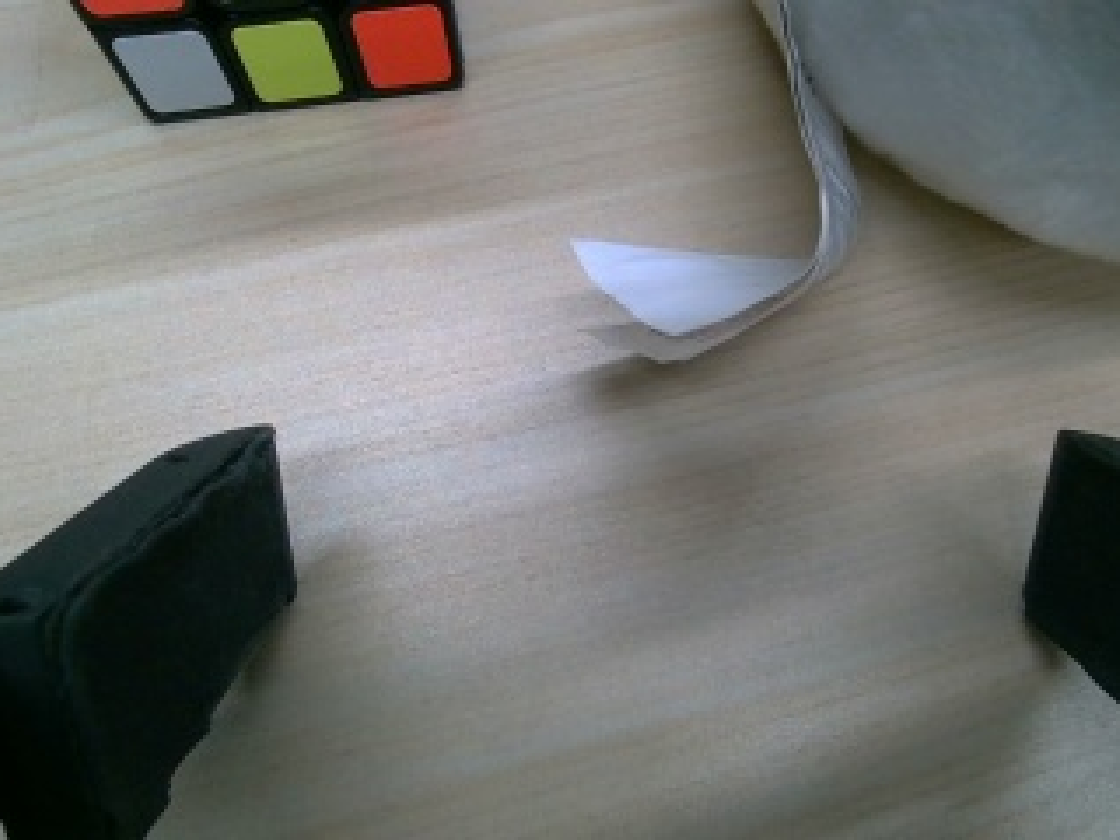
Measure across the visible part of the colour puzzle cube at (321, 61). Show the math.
Physical span ≈ 5.5 cm
Opposite edges: (110, 61), (460, 61)
Apparent span = 460 − 110 = 350 px
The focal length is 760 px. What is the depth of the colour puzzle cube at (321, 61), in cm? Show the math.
Depth = focal length × physical span / apparent span = 760 × 5.5 / 350 = 11.9 cm
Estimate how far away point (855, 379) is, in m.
0.11
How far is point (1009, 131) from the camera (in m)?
0.09
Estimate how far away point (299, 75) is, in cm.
12.7
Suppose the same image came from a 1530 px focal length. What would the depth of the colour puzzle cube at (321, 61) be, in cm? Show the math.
Depth = focal length × physical span / apparent span = 1530 × 5.5 / 350 = 24.0 cm
